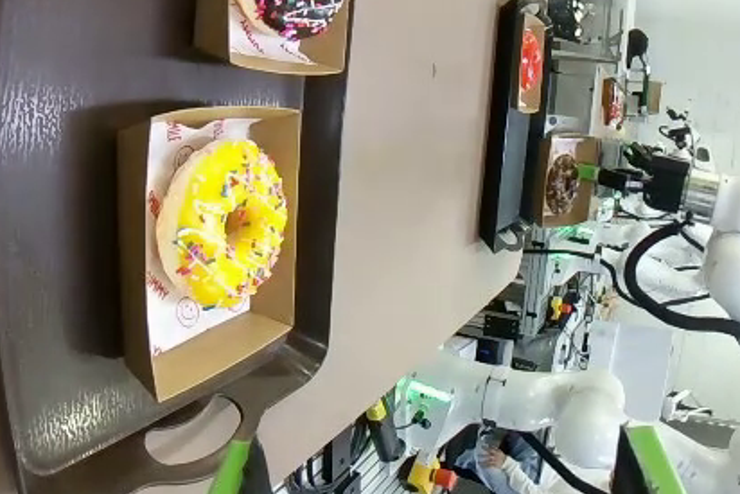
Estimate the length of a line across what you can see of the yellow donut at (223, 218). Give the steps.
Actual size: about 8.8 cm
Edges: (221, 142), (221, 306)
Size in the image = 306 - 142 = 164 px
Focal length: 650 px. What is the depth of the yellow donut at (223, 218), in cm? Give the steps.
Distance = focal length * actual size / size in the image = 650 * 8.8 / 164 = 34.9 cm
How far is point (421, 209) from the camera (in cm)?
71.1
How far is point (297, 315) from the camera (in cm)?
48.2
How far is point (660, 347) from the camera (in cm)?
275.2
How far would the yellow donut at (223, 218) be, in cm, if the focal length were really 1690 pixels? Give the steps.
Distance = focal length * actual size / size in the image = 1690 * 8.8 / 164 = 90.7 cm
